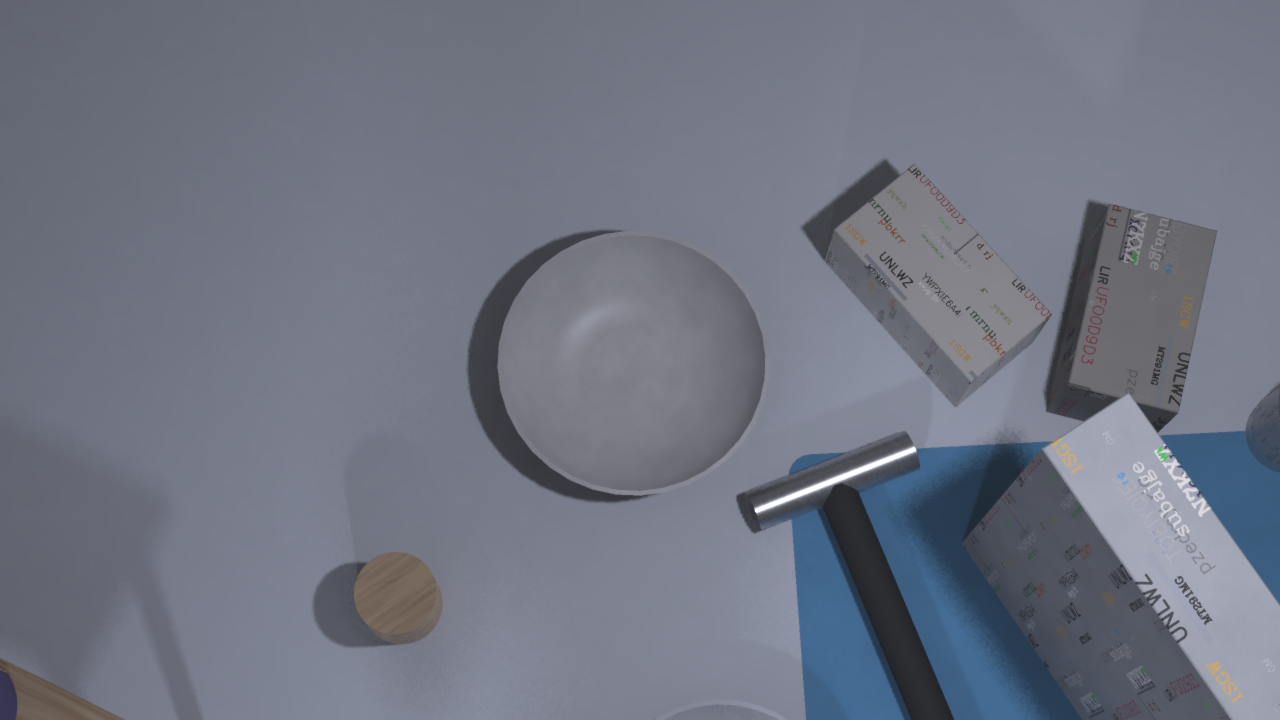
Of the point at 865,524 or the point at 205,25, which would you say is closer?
the point at 865,524

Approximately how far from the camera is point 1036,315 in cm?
146.7

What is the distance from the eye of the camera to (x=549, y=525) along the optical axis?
4.944 ft

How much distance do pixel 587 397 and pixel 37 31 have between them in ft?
1.481

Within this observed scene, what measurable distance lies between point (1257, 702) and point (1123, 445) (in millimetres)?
146

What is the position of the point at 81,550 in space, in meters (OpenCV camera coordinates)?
(-0.357, 0.122, 1.501)

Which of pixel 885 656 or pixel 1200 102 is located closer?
pixel 885 656

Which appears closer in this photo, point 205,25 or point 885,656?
point 885,656

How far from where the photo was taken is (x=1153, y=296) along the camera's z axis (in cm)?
146.6

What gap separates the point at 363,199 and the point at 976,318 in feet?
1.354

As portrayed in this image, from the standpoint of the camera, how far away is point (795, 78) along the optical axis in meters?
1.582

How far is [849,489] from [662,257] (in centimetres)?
19.3

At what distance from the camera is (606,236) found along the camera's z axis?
1.508 meters

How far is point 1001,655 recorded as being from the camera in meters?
1.489

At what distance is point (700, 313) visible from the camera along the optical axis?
1.529 metres

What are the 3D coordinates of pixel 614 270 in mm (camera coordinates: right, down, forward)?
(-17, -58, 1528)

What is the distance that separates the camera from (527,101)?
1576mm

